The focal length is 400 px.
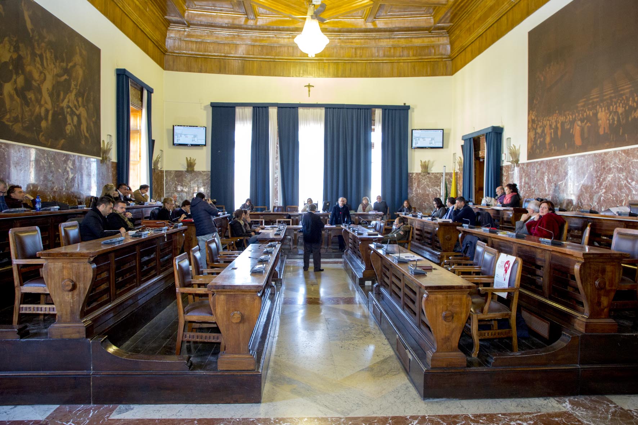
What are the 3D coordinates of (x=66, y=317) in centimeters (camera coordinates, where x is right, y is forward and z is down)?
(-200, 317, 84)

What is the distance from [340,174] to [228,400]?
10935 mm

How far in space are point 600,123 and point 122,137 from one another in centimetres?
992

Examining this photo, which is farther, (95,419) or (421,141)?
(421,141)

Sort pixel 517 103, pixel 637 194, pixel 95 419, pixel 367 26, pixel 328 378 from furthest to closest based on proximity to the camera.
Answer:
pixel 367 26 → pixel 517 103 → pixel 637 194 → pixel 328 378 → pixel 95 419

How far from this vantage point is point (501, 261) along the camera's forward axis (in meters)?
3.77

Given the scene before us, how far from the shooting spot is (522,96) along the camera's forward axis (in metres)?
9.26

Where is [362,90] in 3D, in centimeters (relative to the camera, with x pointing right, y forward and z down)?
(147, 1351, -413)

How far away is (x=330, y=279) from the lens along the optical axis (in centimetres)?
712

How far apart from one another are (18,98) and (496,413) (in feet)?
24.8

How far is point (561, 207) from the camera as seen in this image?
7.89 meters

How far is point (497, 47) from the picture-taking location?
33.7 ft

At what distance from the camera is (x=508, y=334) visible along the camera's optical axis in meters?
3.44

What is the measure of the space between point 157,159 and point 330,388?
35.8 feet

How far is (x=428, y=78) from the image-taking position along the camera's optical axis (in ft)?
44.2

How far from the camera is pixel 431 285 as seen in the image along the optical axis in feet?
9.98

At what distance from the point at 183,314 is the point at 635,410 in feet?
11.8

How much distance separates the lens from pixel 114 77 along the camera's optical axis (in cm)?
947

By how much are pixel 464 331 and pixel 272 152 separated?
1076 cm

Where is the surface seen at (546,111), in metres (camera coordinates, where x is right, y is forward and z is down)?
(4.75, 8.37, -2.12)

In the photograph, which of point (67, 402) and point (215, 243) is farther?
point (215, 243)

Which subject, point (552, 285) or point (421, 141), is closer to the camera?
point (552, 285)

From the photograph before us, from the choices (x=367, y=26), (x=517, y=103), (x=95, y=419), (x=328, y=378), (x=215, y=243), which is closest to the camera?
(x=95, y=419)
